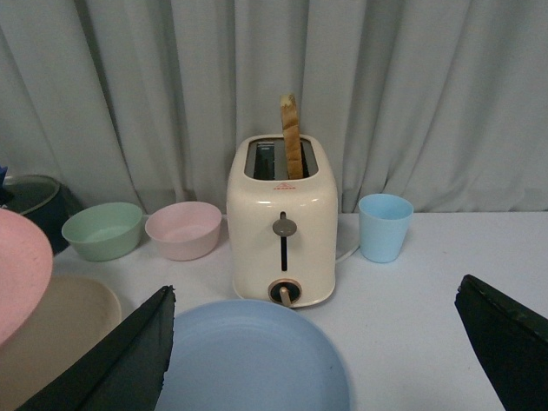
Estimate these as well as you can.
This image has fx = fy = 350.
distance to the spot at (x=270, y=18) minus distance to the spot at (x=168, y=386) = 10 cm
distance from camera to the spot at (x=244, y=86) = 48 cm
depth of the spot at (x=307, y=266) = 39 cm
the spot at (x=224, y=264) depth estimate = 51 cm
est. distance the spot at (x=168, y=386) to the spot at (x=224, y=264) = 20 cm
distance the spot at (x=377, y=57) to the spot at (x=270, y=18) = 16 cm
